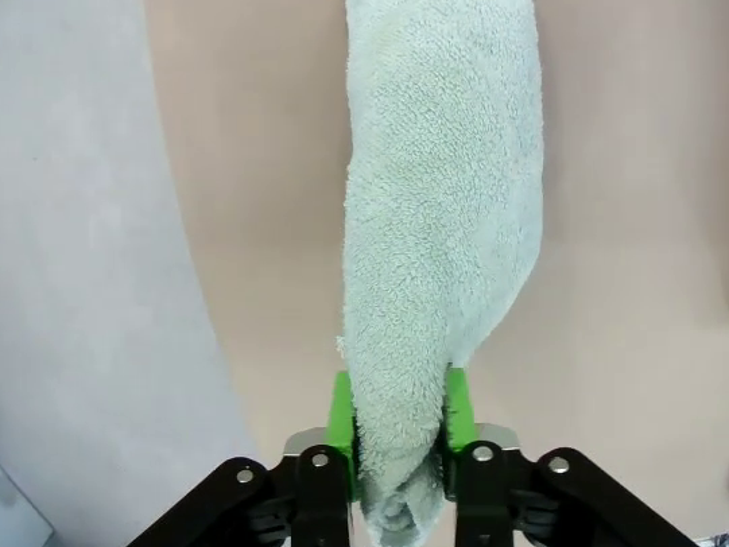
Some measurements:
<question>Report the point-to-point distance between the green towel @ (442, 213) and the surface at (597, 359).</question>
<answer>Estimated: 22.3 cm.</answer>
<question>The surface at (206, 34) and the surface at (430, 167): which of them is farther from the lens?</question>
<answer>My answer is the surface at (206, 34).</answer>
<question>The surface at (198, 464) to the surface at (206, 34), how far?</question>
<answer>Roughly 205.3 cm in a straight line.</answer>
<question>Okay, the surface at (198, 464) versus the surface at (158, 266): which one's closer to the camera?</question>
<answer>The surface at (158, 266) is the nearer one.</answer>
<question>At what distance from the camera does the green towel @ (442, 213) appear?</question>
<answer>I'd say 15.3 cm.</answer>
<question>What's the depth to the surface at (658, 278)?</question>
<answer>Looks like 27.5 cm.</answer>
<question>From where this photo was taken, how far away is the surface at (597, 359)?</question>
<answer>Roughly 31.0 cm from the viewpoint.</answer>
